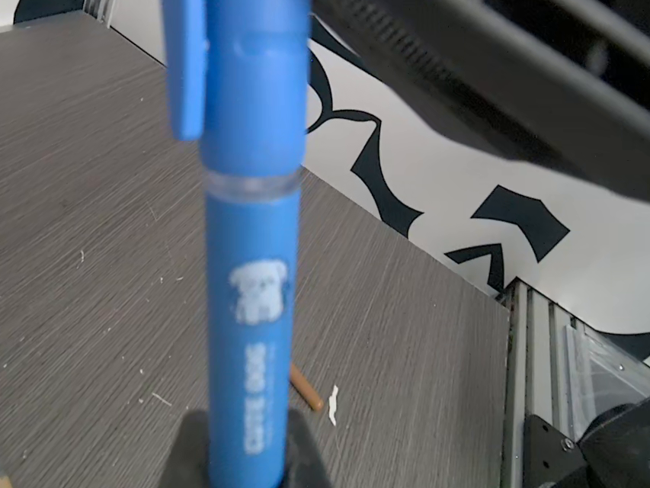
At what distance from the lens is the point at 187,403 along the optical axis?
400 millimetres

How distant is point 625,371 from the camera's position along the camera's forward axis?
71.9 cm

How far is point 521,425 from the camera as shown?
1.848ft

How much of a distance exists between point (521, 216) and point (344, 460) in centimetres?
40.5

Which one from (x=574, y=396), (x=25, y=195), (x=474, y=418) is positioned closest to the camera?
(x=25, y=195)

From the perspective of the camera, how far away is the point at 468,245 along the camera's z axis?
0.750 m

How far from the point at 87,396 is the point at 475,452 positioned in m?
0.341

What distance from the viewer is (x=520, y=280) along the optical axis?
75.2 centimetres

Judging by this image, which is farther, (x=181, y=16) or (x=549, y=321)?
(x=549, y=321)

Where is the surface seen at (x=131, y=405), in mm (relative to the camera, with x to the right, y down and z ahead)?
(-142, 107, 375)

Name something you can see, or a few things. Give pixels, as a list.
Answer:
- blue pen cap (249, 31)

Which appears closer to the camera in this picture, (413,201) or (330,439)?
(330,439)

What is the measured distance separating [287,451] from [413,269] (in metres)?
0.581

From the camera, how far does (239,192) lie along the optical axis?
5.6 cm

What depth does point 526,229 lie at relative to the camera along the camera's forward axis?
71.5 centimetres

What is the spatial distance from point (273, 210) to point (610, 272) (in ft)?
2.427

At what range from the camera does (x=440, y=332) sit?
60.5cm

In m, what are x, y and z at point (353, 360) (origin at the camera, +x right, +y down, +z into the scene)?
(0.022, 0.096, 0.514)
